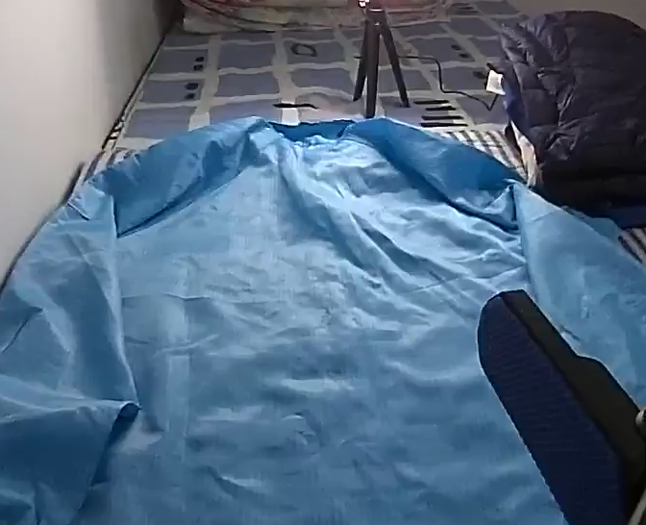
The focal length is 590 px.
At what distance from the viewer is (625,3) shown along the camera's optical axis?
6.110ft

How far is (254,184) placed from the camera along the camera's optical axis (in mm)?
770

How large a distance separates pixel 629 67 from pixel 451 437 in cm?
57.8

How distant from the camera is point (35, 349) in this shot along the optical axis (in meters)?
0.517

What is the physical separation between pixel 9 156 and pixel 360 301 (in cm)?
41.8

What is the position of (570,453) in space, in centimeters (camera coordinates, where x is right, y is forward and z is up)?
(4.1, 8.9, -3.3)

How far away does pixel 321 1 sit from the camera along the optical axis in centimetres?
135.3

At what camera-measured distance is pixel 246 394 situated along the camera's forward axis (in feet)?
1.703

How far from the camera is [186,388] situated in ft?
1.697

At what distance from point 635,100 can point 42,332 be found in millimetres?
754

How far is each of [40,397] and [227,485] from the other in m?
0.169

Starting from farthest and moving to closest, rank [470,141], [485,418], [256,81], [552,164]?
[256,81] > [470,141] > [552,164] > [485,418]

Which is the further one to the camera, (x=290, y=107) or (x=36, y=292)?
(x=290, y=107)

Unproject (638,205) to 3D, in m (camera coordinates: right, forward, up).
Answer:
(0.413, 0.697, 0.051)

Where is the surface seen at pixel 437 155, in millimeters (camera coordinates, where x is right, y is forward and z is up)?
(154, 773, 137)

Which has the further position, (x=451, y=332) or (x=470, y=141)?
(x=470, y=141)

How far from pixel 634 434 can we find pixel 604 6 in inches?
88.27

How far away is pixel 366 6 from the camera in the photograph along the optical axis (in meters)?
0.913

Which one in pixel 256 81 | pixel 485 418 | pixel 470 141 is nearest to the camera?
pixel 485 418

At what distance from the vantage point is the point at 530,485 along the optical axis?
0.444m

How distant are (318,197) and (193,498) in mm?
403

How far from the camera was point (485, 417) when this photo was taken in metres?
0.499

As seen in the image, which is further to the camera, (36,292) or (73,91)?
(73,91)
